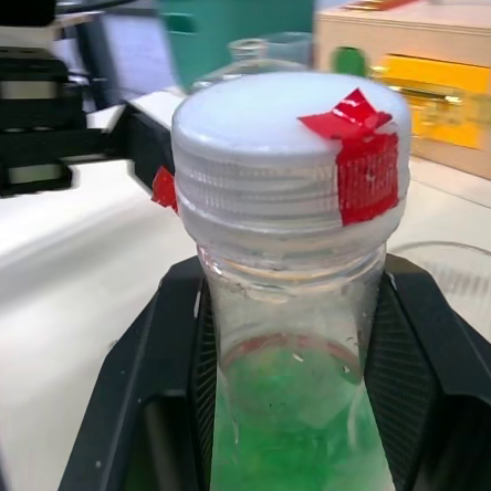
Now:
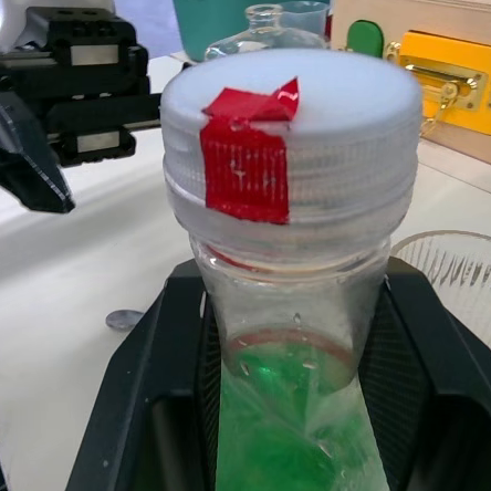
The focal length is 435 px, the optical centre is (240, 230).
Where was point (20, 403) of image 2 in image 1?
[28, 431]
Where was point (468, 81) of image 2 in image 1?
[446, 98]
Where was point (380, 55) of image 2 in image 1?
[365, 78]
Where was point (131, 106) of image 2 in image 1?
moved
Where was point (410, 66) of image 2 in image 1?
[395, 87]
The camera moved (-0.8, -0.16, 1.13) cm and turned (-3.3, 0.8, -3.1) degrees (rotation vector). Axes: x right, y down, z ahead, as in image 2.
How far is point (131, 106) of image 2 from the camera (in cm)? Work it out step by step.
Same point in image 1: it moved, so can't triangulate
Depth ≈ 18.8 cm
